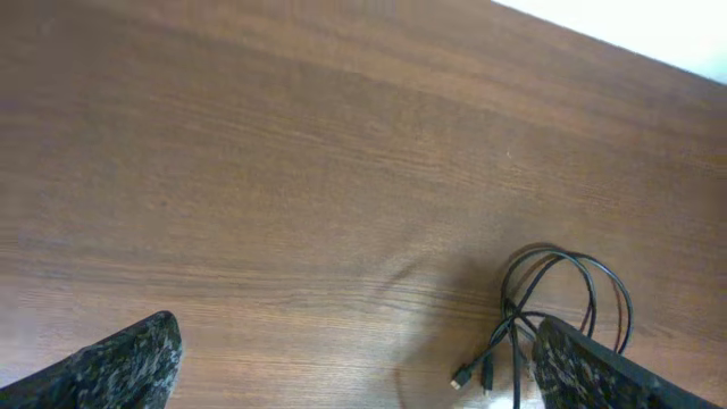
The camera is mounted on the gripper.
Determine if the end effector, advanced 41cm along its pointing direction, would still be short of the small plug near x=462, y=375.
no

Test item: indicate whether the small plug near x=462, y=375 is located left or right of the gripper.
right

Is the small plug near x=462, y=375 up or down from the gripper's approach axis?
down

